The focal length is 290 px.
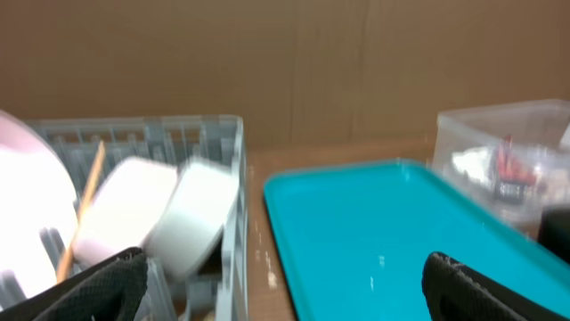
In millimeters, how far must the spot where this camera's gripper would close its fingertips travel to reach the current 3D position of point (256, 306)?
225

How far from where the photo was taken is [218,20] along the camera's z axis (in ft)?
1.67

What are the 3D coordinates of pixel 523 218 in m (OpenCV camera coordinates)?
(0.333, 0.081, 0.402)

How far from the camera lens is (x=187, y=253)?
0.785 feet

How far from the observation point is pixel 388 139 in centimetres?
69.4

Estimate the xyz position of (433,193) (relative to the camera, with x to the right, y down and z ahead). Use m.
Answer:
(0.240, 0.053, 0.469)

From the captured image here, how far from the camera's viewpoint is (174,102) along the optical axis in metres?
0.56

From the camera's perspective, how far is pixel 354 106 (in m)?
0.64

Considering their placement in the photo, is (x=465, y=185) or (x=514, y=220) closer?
(x=514, y=220)

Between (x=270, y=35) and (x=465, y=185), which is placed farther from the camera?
(x=270, y=35)

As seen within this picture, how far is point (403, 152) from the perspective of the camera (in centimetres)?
62.5

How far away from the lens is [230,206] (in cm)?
25.6

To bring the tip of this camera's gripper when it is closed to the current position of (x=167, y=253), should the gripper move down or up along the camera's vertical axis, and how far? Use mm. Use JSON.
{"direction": "down", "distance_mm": 43}

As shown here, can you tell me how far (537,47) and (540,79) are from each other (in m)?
0.09

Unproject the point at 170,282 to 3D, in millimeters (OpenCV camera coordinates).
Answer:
(-103, 108, 258)

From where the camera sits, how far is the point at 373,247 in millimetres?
359

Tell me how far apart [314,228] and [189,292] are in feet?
0.58

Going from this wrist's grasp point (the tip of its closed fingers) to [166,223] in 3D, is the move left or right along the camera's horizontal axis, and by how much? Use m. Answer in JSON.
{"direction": "left", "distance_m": 0.097}

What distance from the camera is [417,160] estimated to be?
1.943 ft

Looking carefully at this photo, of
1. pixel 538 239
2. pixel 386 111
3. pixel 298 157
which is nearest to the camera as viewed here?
pixel 538 239

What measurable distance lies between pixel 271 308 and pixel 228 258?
11.2 cm

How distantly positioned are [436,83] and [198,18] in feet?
1.74

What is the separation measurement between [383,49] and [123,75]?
50.9 centimetres

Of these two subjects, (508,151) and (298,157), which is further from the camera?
(298,157)

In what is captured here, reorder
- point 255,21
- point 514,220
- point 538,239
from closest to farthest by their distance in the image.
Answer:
point 538,239 → point 514,220 → point 255,21

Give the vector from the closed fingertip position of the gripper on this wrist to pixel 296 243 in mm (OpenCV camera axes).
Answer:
(14, 70, 270)

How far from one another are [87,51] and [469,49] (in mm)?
770
